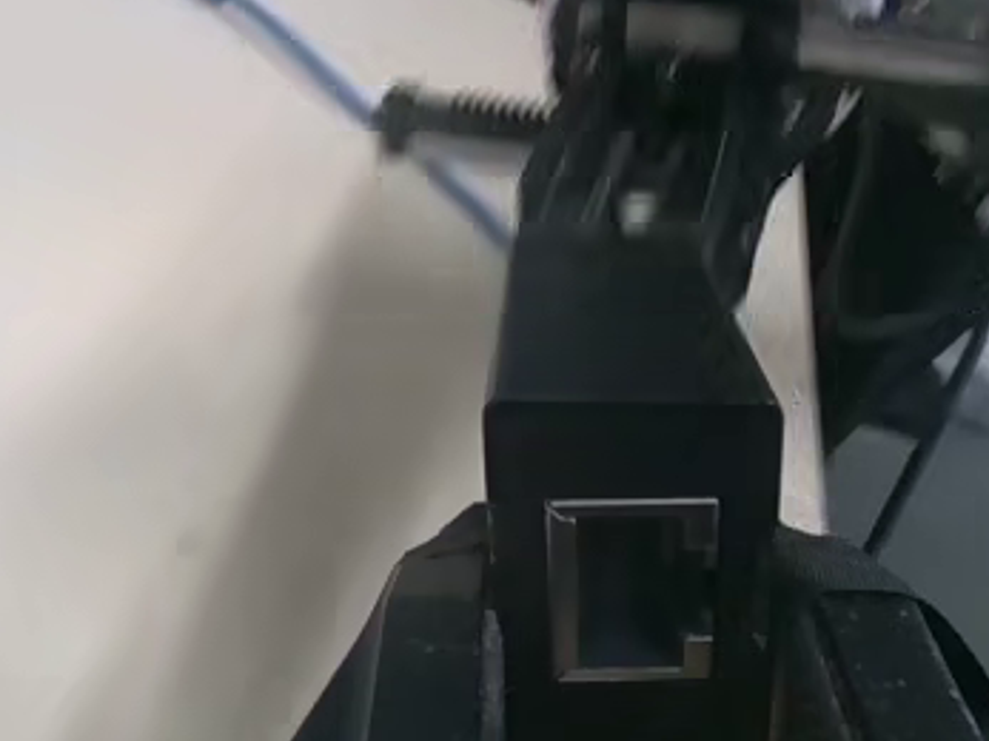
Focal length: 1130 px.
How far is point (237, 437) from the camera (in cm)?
26.0
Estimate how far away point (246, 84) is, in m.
0.393
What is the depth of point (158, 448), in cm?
24.6
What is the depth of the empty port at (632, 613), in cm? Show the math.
Actual size ≈ 1.3 cm
Edge pixels: (632, 500), (632, 679)
Size in pixels = 679 − 500 = 179 px
Distance from the camera = focal length × actual size / size in pixels = 1130 × 1.3 / 179 = 8.2 cm
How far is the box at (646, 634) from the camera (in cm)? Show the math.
Actual size ≈ 1.8 cm
Edge pixels: (503, 634), (762, 634)
Size in pixels = 762 − 503 = 259 px
Distance from the camera = focal length × actual size / size in pixels = 1130 × 1.8 / 259 = 7.9 cm
